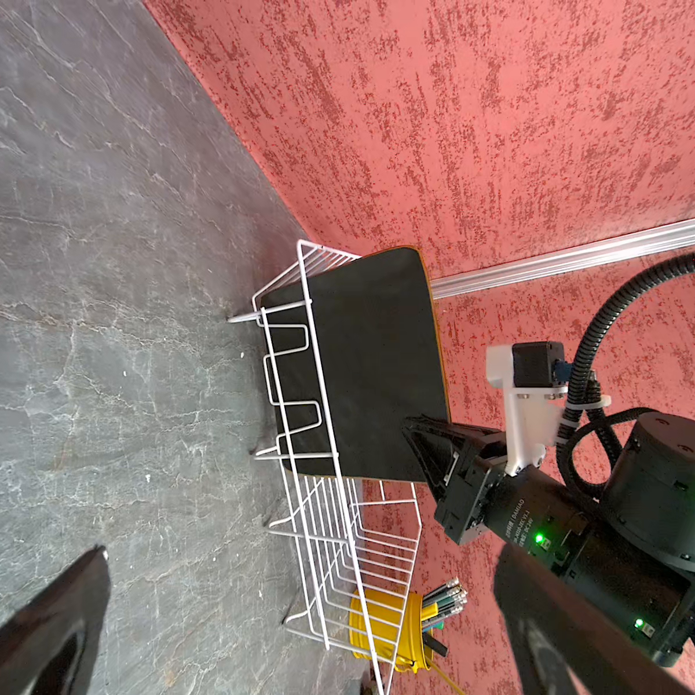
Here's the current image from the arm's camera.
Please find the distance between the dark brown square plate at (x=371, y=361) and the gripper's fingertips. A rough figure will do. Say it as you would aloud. two hundred ninety millimetres
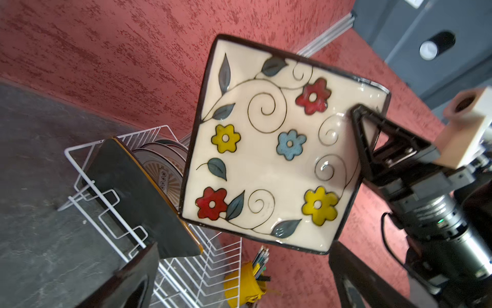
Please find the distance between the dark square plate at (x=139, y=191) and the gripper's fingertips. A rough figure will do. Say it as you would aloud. two hundred fourteen millimetres
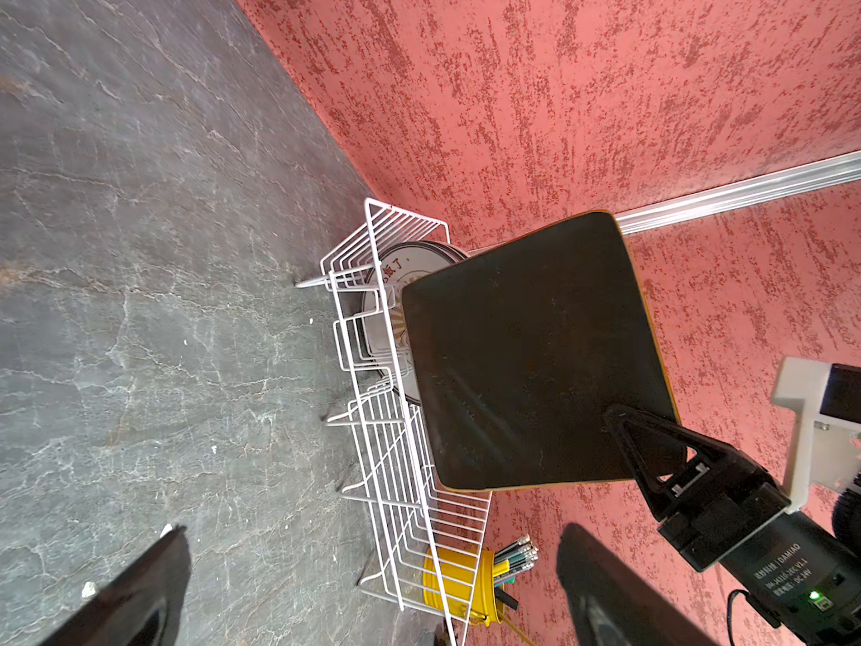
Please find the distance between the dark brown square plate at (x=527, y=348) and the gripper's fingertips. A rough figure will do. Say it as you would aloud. two hundred ninety-seven millimetres
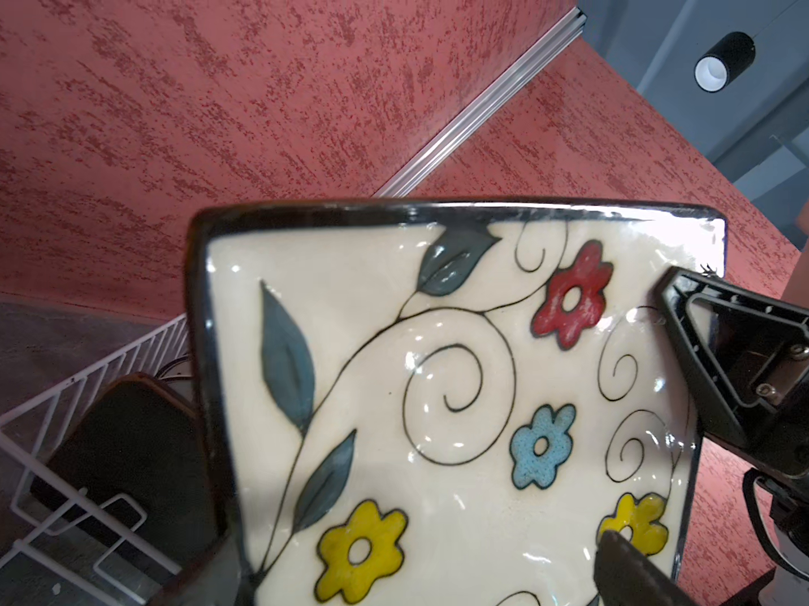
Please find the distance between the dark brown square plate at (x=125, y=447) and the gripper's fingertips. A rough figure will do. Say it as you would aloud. two hundred two millimetres
